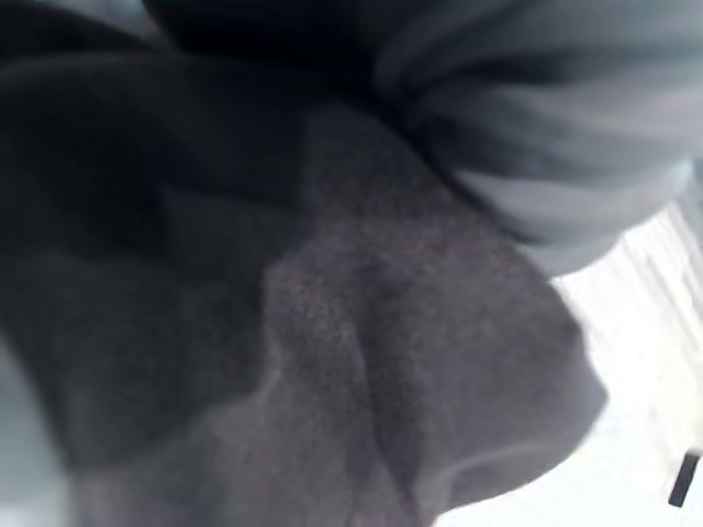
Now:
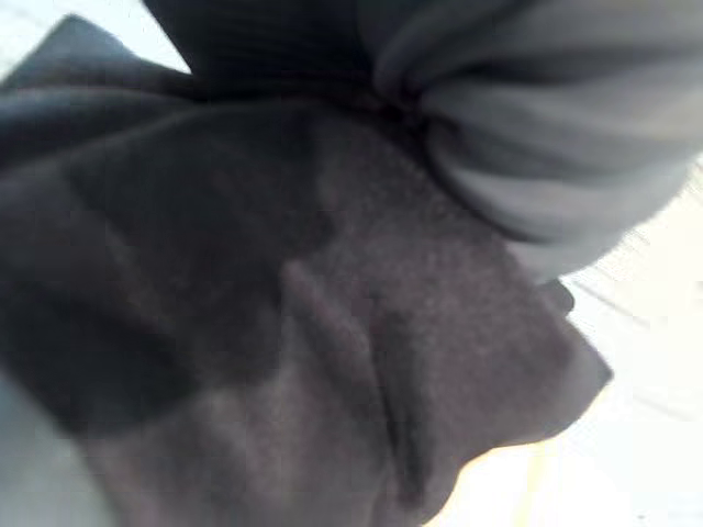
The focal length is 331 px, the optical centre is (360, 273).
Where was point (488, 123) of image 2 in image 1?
on the gripper
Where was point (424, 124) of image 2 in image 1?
on the gripper
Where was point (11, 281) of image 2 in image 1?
out of view
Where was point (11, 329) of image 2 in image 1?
out of view
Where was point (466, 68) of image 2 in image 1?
on the gripper
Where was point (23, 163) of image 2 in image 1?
out of view
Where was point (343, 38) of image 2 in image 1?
on the gripper
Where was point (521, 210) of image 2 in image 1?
moved
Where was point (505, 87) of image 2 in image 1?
on the gripper
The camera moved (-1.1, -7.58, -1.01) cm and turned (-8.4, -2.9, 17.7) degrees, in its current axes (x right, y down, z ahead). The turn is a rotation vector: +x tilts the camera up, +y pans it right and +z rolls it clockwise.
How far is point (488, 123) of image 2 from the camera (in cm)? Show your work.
Match in image 1: it moves with the camera, so can't triangulate
Estimated depth ≈ 6.3 cm
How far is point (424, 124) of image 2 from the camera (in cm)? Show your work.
Match in image 1: it moves with the camera, so can't triangulate
Estimated depth ≈ 7.6 cm
